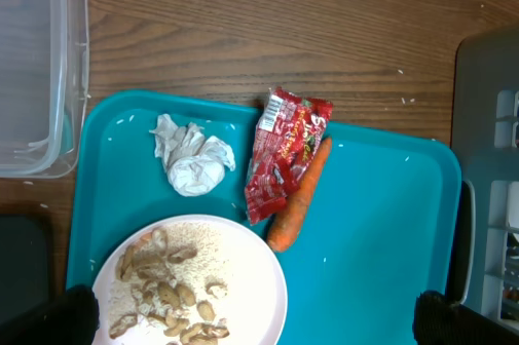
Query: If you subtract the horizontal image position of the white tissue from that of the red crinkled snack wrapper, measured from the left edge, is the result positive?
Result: Yes.
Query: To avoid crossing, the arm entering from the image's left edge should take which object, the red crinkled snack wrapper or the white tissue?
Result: The white tissue.
